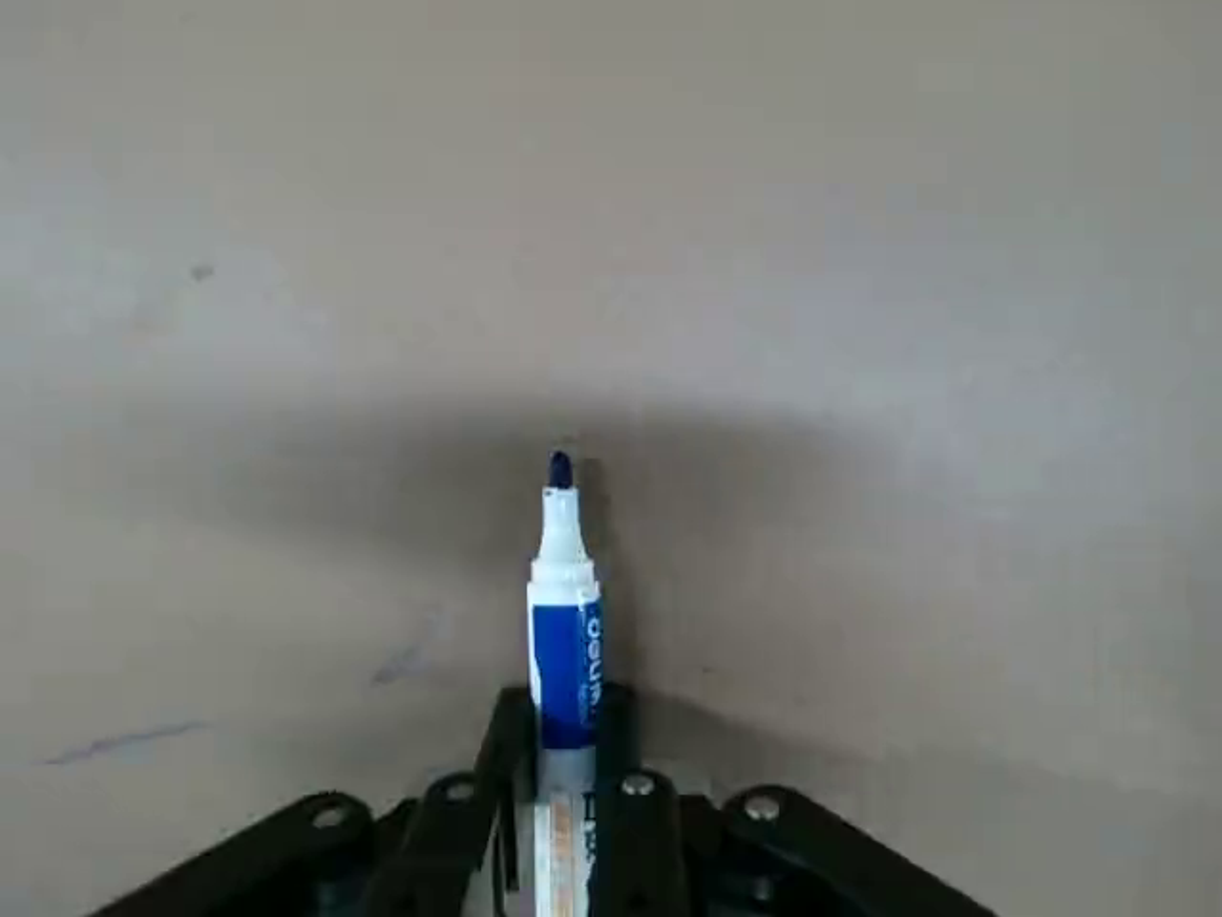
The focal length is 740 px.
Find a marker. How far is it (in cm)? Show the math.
Pixel: (562, 593)
Opposite edges: (531, 684), (600, 683)
Size in the image = sqrt((600 - 531)^2 + (684 - 683)^2) = 69 px
Actual size: about 1.3 cm
Depth = focal length * actual size / size in the image = 740 * 1.3 / 69 = 13.9 cm
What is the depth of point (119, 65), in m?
0.171
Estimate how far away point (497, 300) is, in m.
0.159
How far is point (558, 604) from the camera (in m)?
0.137
